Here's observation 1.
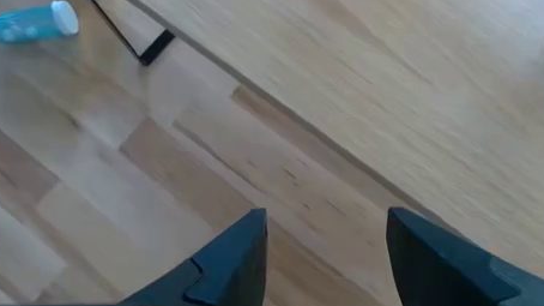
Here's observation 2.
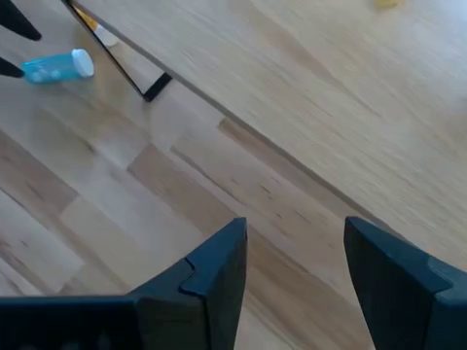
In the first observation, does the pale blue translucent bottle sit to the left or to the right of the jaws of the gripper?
left
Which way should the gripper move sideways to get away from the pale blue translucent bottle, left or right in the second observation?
right
